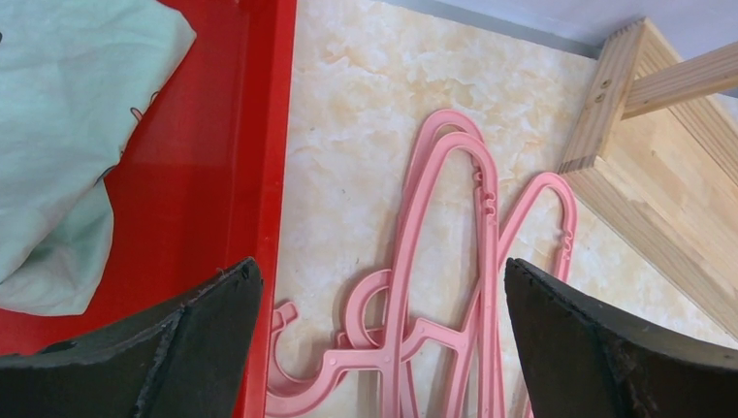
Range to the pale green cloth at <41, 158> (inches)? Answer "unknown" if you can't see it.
9.7
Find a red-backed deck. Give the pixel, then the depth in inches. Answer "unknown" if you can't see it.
unknown
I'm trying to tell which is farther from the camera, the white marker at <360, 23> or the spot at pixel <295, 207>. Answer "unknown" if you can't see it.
unknown
